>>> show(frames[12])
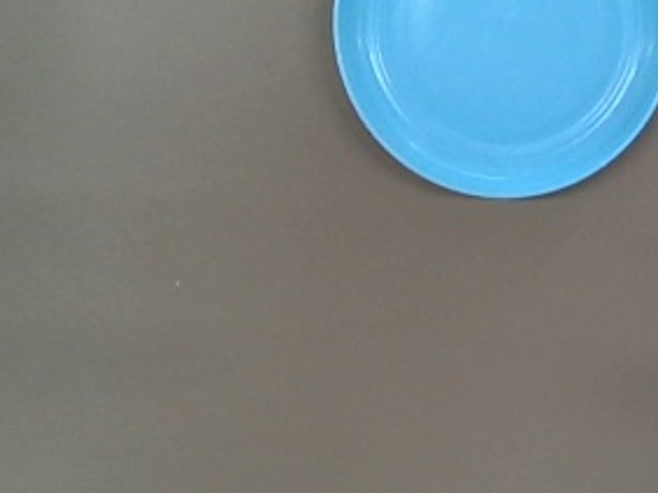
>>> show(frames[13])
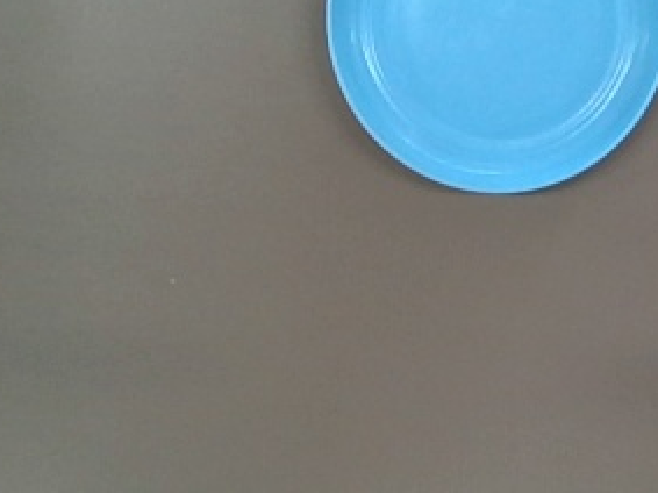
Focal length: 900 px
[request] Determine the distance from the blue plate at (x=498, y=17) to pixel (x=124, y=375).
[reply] ~341 mm.
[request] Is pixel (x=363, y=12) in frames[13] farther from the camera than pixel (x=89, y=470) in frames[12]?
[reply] Nope.
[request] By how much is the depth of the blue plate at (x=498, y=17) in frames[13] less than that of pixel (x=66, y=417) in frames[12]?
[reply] 128 mm.
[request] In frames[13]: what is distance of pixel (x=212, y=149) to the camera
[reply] ~586 mm.
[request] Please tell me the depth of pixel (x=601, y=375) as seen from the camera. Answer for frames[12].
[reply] ~569 mm.
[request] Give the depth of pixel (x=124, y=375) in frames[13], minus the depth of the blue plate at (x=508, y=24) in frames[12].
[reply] 110 mm.
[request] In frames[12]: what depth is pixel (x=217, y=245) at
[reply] ~602 mm.
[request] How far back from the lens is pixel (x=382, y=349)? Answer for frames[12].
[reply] ~596 mm.
